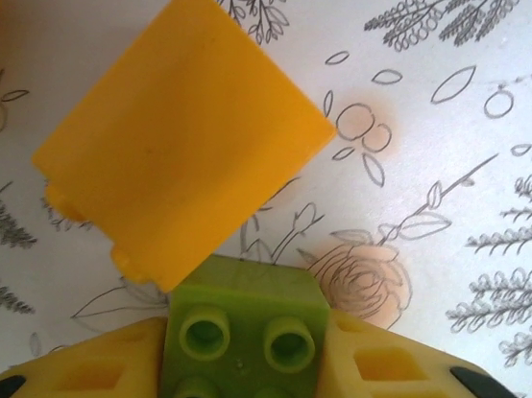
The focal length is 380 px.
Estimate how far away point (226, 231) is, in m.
0.060
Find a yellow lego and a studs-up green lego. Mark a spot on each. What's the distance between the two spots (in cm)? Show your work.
Yellow lego: pixel (193, 128), depth: about 5.7 cm
Studs-up green lego: pixel (245, 339), depth: about 7.3 cm
Gap across the image: about 4.0 cm
Depth gap = 7.3 - 5.7 = 1.6 cm
Total distance = sqrt(gap across the image^2 + depth gap^2) = sqrt(4.0^2 + 1.6^2) = 4.3 cm
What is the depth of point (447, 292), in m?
0.092
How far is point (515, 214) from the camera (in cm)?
8.8
